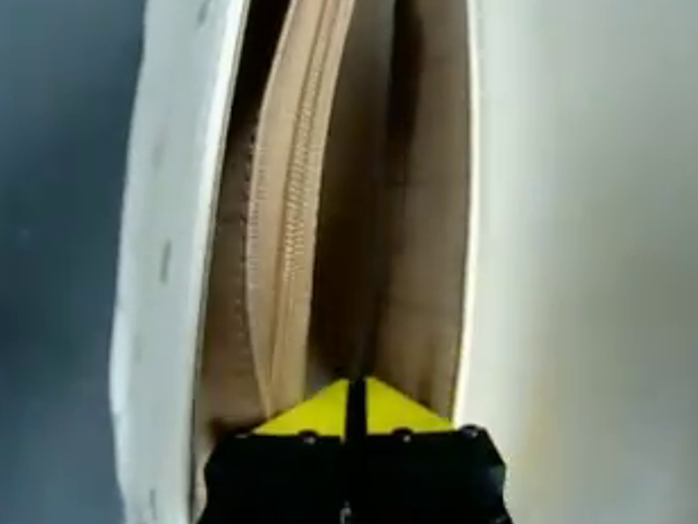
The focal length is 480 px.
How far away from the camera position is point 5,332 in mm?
143

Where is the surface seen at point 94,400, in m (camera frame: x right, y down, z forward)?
(-0.097, 0.056, 0.162)

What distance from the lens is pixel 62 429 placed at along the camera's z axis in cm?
15.4

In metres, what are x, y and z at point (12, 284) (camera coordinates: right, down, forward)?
(-0.122, 0.012, 0.144)

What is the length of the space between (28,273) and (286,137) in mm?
123

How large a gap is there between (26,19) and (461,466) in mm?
202

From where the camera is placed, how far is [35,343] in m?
0.150

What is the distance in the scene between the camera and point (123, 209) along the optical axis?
0.550 feet

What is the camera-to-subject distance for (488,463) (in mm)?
78

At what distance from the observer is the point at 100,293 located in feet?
0.539

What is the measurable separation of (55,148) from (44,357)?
0.078 meters

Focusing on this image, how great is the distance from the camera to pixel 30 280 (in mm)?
148

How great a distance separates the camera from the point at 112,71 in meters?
0.162

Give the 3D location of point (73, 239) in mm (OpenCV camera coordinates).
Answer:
(-102, -6, 158)

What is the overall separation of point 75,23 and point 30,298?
10.7 centimetres

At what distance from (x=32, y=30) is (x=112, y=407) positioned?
148 millimetres

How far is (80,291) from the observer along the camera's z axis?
0.160 m
